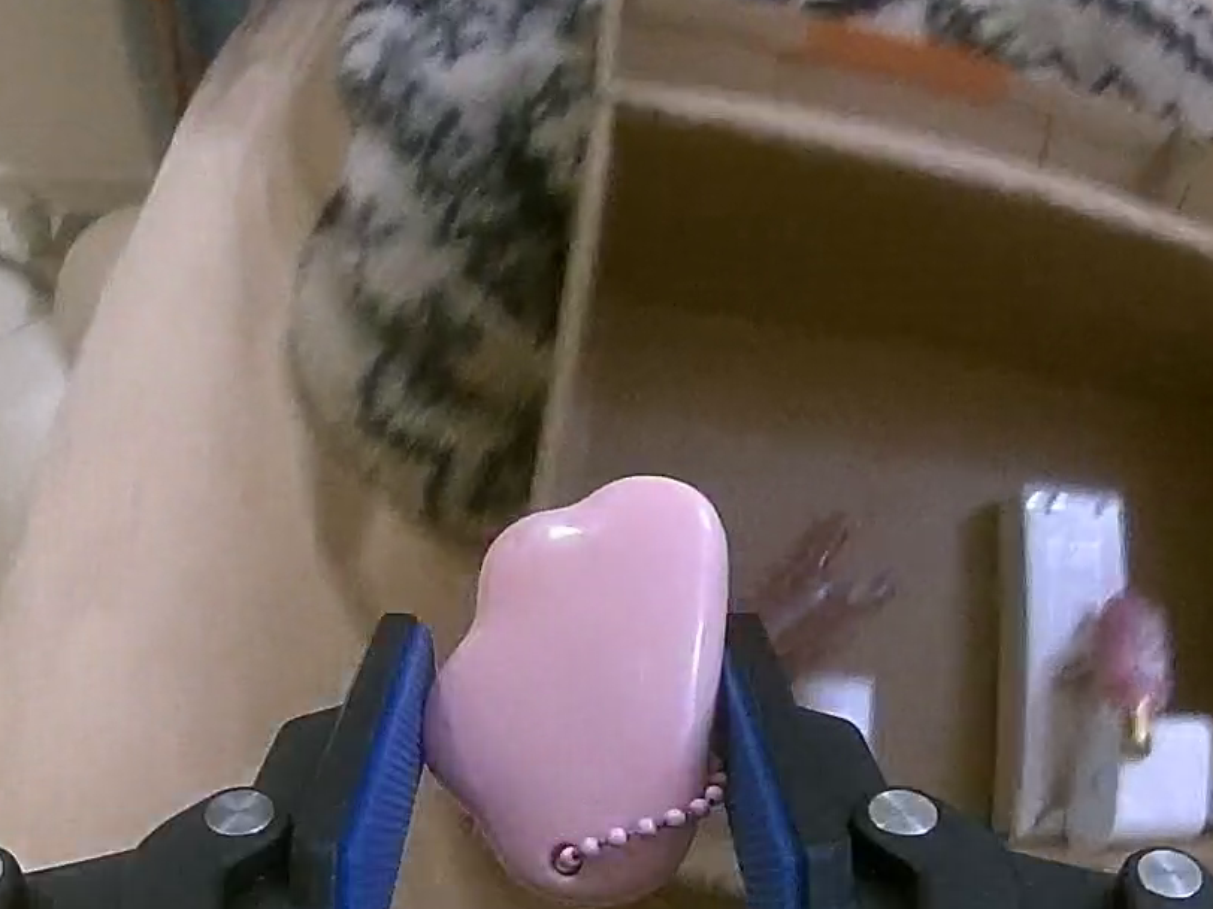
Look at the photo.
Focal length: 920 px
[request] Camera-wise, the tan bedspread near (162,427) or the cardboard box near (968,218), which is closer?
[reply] the cardboard box
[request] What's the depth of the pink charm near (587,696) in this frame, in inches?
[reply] 4.1 in
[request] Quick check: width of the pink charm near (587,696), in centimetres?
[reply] 3.5 cm
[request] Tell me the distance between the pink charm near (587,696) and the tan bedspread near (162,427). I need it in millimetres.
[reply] 272 mm
